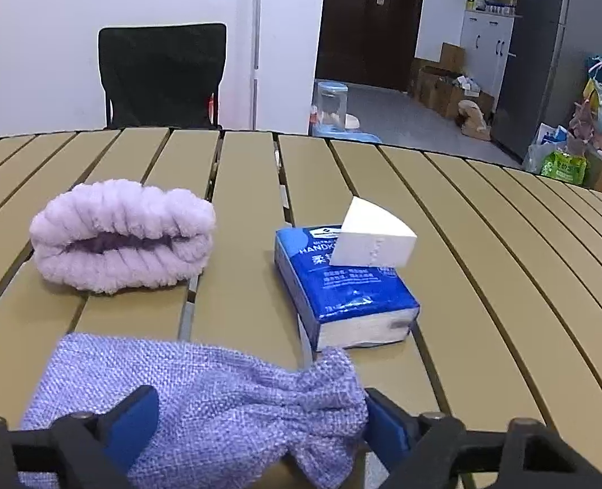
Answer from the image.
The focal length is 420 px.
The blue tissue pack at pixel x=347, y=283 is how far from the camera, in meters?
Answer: 0.202 m
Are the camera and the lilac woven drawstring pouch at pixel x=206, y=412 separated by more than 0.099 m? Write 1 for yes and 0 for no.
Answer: 1
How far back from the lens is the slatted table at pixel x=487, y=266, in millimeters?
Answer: 288 mm
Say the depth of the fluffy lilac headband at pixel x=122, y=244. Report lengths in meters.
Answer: 0.211 m
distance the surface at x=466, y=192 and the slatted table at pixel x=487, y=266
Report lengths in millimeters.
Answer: 143 mm
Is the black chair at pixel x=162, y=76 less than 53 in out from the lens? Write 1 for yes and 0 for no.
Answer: 1
